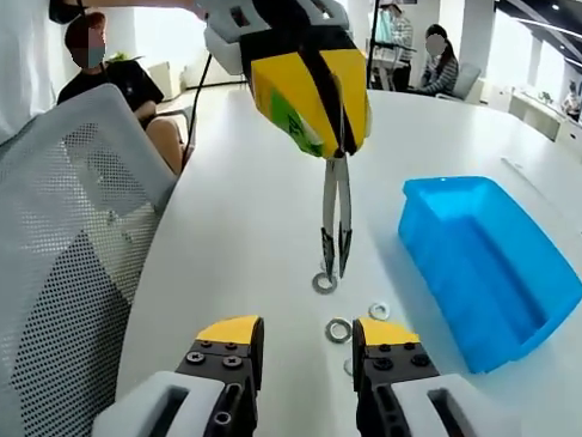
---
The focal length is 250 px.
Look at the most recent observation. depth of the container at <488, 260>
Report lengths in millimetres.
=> Around 185 millimeters
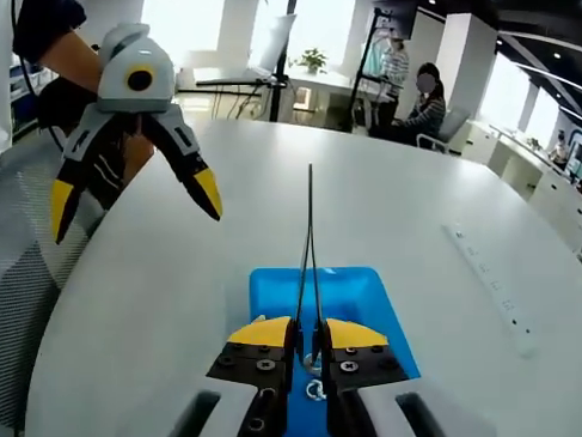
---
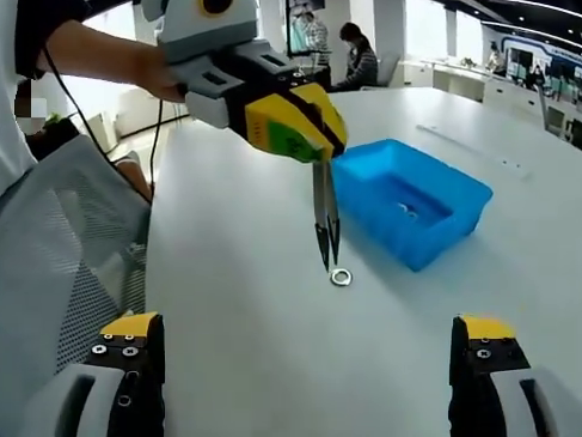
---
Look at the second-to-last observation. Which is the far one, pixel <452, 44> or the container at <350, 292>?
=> Pixel <452, 44>
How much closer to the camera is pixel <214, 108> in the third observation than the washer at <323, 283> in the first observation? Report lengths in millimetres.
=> 55 millimeters
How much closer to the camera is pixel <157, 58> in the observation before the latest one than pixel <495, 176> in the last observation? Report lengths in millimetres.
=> 152 millimeters
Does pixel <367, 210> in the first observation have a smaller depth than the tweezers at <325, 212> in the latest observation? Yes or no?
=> No
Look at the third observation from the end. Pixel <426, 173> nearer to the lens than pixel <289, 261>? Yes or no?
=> No
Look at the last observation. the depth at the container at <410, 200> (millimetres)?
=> Around 284 millimeters
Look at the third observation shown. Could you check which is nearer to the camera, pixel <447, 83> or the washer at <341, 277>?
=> The washer at <341, 277>
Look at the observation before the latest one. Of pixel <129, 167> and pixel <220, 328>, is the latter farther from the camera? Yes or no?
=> No
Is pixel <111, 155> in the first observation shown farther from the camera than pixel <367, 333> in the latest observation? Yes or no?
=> Yes
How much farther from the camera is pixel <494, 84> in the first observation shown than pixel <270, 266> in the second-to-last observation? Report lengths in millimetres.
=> 1731 millimeters
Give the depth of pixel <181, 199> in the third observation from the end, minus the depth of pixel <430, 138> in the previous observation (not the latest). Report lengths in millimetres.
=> -1540 millimeters
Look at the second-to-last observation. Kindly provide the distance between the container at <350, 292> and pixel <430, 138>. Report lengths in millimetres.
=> Around 2050 millimeters
